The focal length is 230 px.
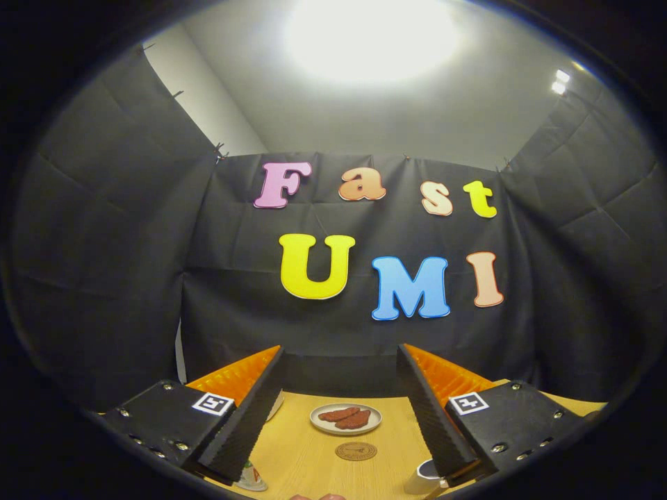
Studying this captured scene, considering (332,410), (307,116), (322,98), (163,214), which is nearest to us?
(332,410)

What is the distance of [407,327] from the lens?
80.0cm

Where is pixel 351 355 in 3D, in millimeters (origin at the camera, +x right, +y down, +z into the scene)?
(60, 444, 755)

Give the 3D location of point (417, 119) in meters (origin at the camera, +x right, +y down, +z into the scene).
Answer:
(0.808, -1.518, 1.820)

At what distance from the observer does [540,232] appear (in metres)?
0.816

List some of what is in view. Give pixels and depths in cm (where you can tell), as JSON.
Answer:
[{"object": "round brown coaster", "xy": [355, 451]}, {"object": "black cloth back wall", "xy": [340, 333], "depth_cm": 79.1}]

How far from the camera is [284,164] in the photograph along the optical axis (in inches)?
44.24

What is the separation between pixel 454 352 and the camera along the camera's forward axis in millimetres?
753

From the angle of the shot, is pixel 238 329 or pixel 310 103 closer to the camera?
pixel 238 329

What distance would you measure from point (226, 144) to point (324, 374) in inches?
82.29

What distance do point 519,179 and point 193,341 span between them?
1952 mm

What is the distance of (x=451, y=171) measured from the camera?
1.158 meters

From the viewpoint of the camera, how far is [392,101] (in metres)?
1.668

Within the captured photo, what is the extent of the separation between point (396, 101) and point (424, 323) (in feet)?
7.048

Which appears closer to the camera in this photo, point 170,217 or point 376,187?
point 170,217

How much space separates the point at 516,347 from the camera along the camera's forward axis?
28.33 inches

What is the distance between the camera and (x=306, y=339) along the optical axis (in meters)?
0.778

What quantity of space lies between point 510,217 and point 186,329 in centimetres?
174.0
